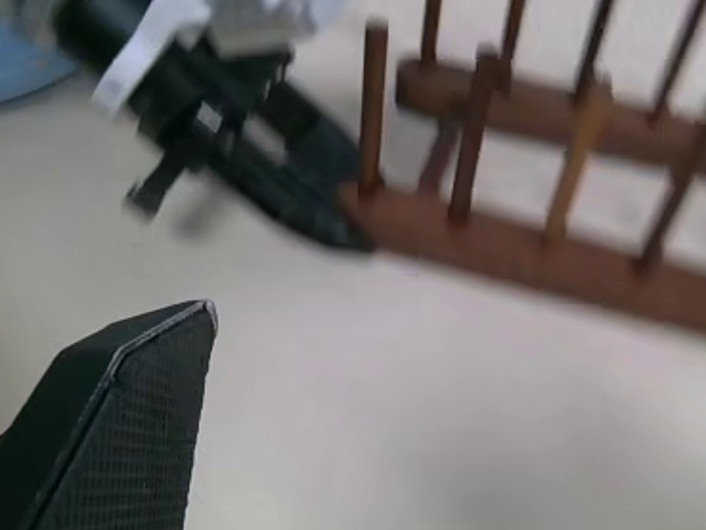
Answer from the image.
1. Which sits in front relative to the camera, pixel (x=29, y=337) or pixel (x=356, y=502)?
Pixel (x=356, y=502) is in front.
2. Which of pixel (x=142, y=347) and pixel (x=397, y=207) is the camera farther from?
I'd go with pixel (x=397, y=207).
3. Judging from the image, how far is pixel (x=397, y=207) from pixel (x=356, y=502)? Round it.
approx 12cm
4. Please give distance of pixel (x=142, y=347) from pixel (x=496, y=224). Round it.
My estimate is 24cm.
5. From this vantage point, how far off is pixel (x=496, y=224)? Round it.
Depth: 30cm.
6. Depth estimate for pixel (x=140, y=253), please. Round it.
The camera is 30cm from pixel (x=140, y=253).
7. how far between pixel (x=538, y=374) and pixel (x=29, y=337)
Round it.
Approximately 18cm.
